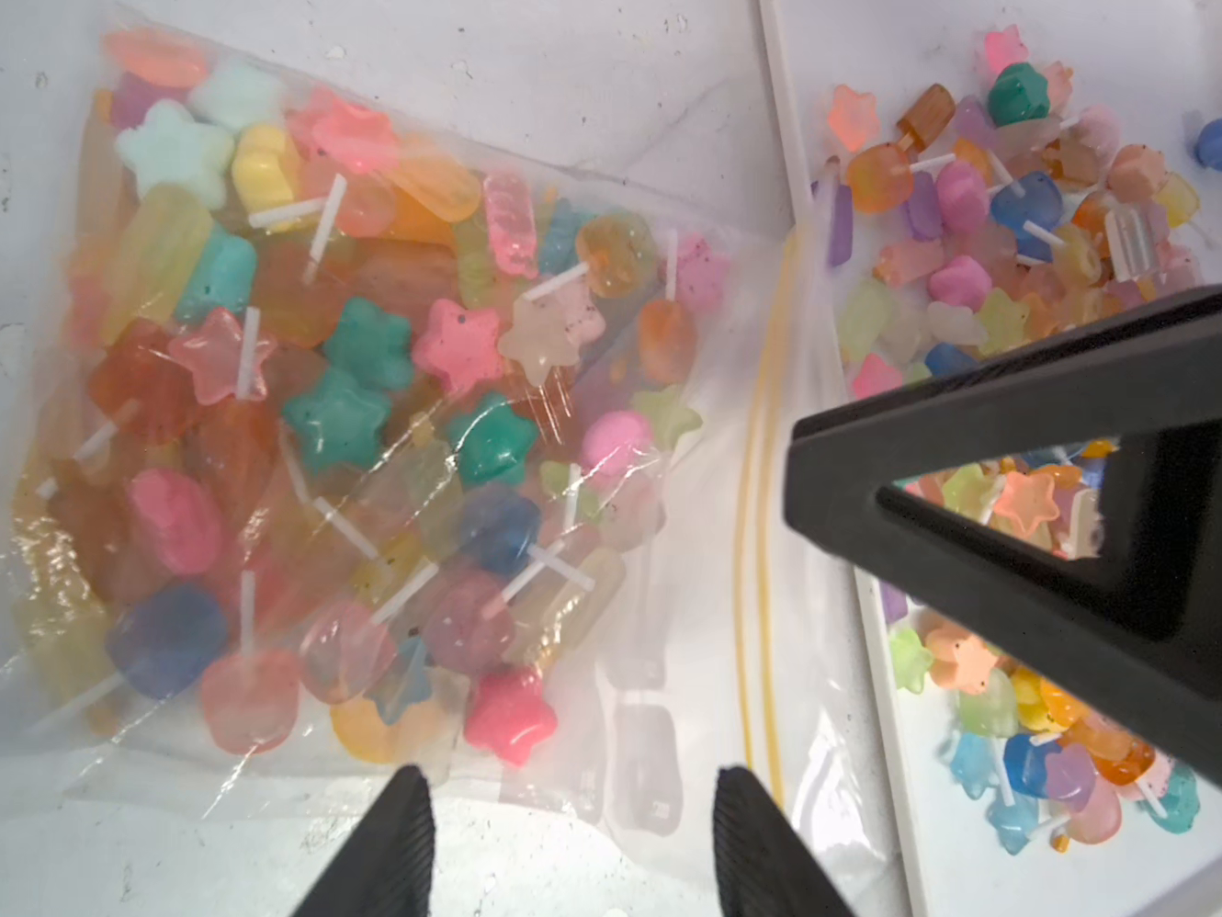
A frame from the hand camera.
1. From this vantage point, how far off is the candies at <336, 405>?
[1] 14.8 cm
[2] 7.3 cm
[1]
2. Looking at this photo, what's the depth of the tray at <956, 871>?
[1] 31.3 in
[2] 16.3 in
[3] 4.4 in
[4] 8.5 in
[4]
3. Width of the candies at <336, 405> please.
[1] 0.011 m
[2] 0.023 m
[2]
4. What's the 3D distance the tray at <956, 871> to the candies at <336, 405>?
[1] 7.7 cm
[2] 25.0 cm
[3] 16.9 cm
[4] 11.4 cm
[2]
